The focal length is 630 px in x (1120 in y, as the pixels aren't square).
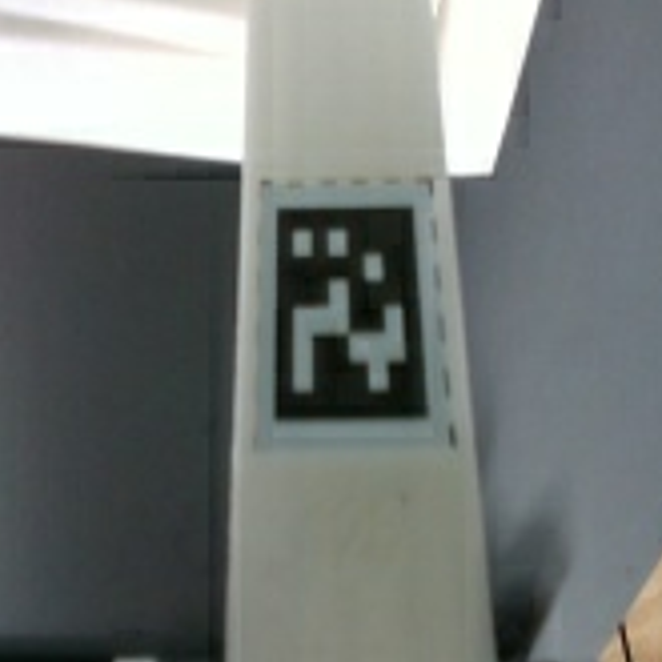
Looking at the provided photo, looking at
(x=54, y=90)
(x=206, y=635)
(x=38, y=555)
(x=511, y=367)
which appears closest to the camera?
(x=54, y=90)

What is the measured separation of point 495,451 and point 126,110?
0.713 feet

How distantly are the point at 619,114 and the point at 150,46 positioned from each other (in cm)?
16.2

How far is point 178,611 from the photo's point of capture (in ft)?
1.296

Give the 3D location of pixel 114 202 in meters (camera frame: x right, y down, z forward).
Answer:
(-0.081, -0.027, 0.235)

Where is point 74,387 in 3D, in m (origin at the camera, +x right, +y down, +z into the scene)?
(-0.117, 0.014, 0.285)

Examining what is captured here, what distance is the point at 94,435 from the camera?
30.4 cm

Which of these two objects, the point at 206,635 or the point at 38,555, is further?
the point at 206,635

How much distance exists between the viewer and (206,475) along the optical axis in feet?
1.067

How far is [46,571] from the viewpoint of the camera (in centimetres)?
36.3

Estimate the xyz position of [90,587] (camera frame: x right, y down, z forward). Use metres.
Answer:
(-0.144, 0.087, 0.374)

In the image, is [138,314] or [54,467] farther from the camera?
[54,467]

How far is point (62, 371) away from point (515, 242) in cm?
19.7

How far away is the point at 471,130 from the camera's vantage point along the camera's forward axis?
0.192m

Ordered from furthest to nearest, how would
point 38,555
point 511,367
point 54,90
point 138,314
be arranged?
point 38,555
point 511,367
point 138,314
point 54,90

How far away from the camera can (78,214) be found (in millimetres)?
237

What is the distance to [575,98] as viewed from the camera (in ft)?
0.741

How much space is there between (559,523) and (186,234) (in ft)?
0.780

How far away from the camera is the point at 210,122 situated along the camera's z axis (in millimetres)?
183

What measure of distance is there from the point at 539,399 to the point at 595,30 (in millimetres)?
122

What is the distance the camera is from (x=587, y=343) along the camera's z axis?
290mm

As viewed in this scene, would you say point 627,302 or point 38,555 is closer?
point 627,302

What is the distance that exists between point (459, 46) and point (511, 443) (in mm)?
175
